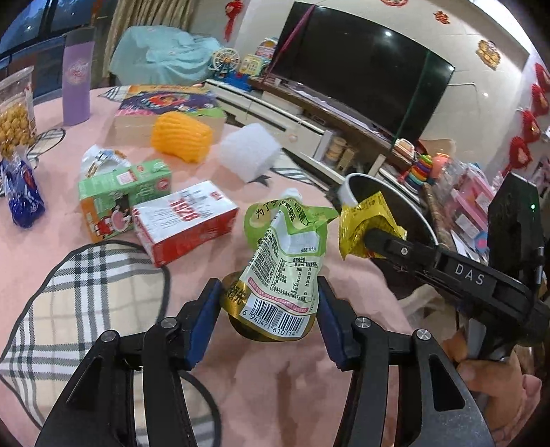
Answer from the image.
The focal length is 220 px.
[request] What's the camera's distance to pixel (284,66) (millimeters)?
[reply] 1287 millimeters
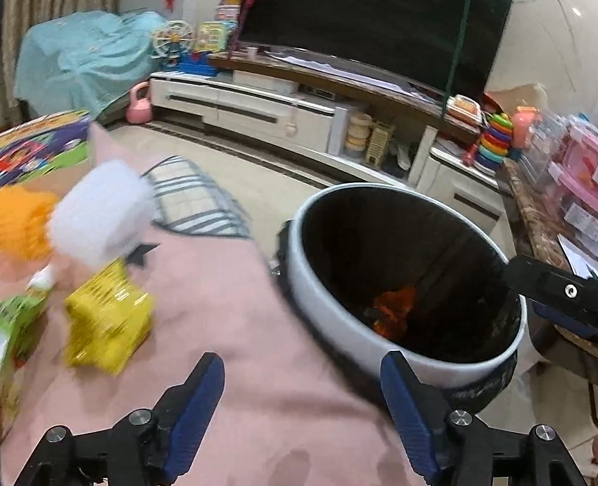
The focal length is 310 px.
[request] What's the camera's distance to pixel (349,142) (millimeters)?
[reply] 1263 millimeters
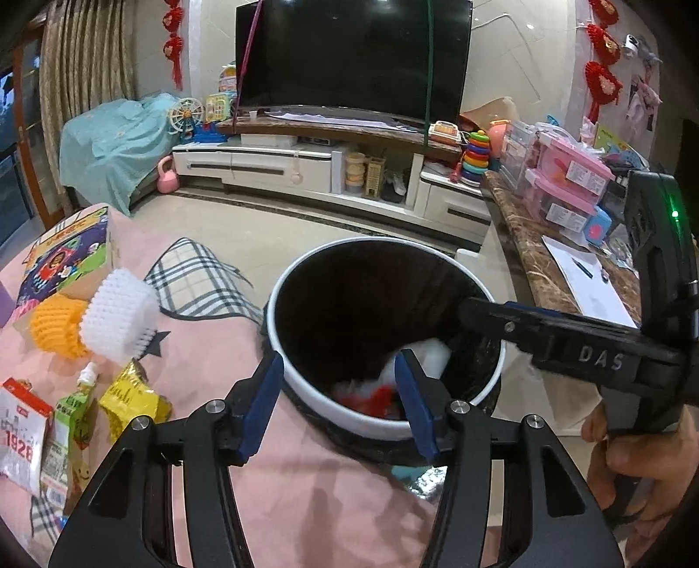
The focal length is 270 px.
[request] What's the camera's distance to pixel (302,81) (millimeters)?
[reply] 1073 millimeters
